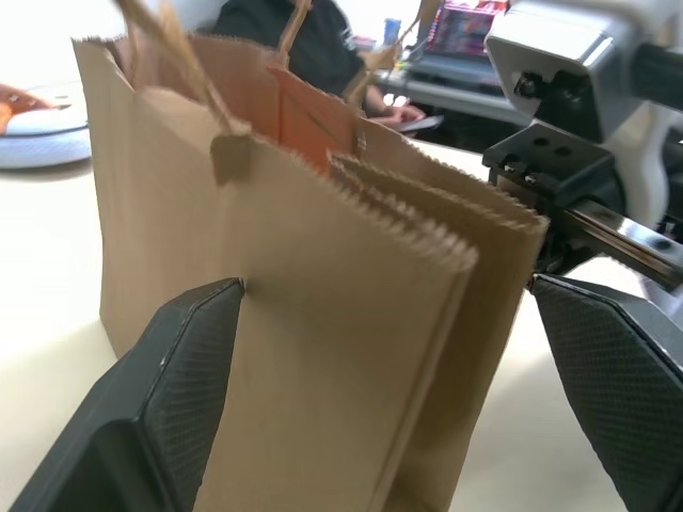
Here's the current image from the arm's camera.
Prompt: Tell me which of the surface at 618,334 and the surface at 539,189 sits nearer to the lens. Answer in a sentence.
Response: Looking at the surface at 618,334 and the surface at 539,189, the camera sits closer to the surface at 618,334.

